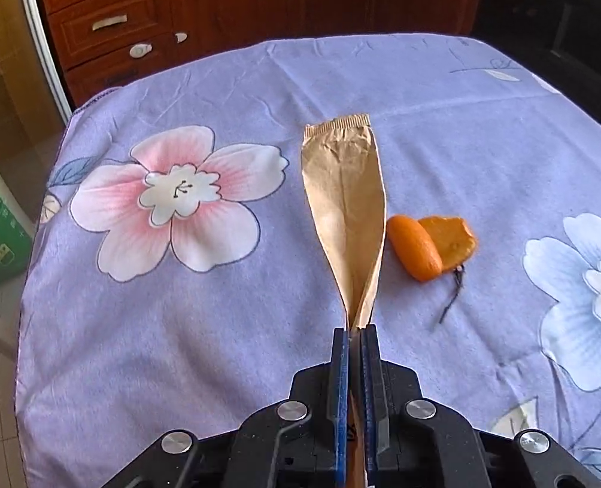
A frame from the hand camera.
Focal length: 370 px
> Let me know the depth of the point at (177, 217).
9.6 inches
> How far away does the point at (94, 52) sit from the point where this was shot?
38.2 inches
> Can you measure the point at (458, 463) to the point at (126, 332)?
7.4 inches
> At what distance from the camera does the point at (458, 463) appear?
2.2 inches
